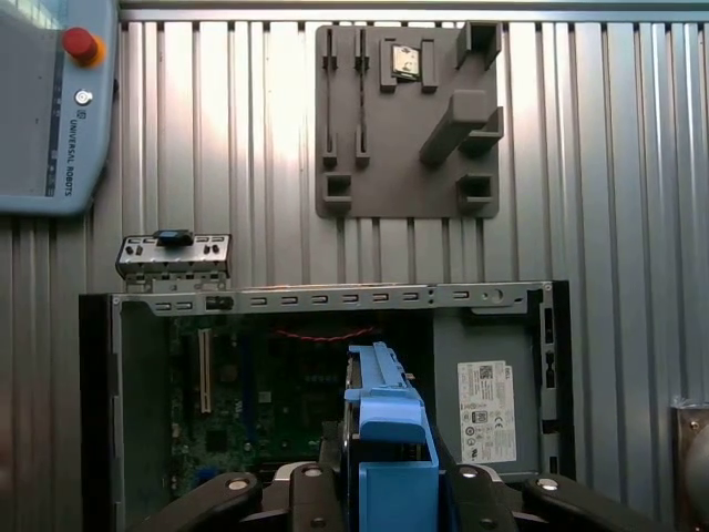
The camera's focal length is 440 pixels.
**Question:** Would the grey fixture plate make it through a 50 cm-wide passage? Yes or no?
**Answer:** yes

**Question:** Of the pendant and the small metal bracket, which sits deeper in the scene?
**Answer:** the pendant

